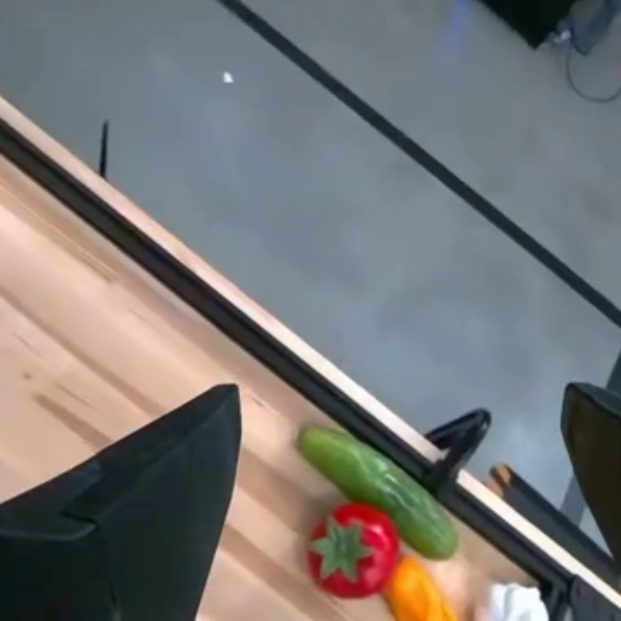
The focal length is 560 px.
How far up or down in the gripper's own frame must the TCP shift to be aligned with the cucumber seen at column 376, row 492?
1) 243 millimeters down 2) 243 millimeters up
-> 1
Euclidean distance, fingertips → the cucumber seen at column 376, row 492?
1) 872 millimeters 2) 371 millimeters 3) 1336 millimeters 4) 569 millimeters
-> 2
